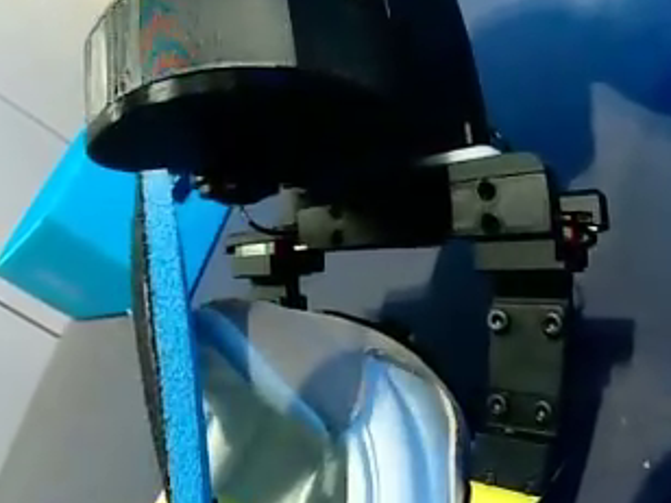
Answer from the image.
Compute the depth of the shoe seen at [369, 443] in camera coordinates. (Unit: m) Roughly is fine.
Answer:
~0.10 metres.
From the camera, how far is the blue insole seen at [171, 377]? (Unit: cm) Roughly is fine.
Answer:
~8 centimetres.
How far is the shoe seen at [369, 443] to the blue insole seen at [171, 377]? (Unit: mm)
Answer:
~47 millimetres.
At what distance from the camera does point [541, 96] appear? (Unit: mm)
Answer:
~247 millimetres.
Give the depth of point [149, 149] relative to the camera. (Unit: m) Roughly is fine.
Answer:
~0.09 metres.
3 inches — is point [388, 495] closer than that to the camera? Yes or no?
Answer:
No.
